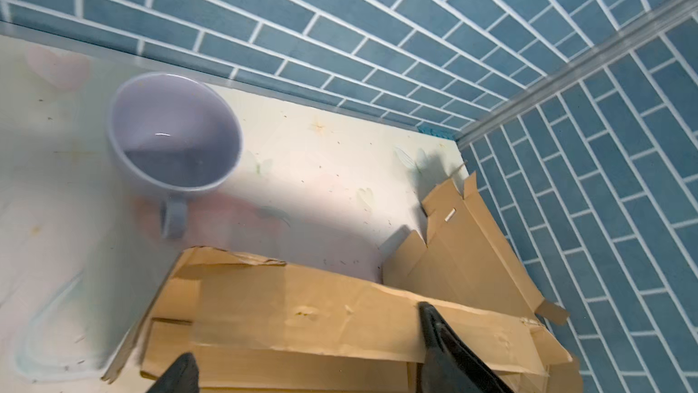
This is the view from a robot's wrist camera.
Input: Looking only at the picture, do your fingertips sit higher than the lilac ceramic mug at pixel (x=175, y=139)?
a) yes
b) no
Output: b
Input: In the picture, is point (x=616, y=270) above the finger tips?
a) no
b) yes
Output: b
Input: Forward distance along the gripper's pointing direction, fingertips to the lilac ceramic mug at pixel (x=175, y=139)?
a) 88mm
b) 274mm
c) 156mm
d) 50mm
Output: b
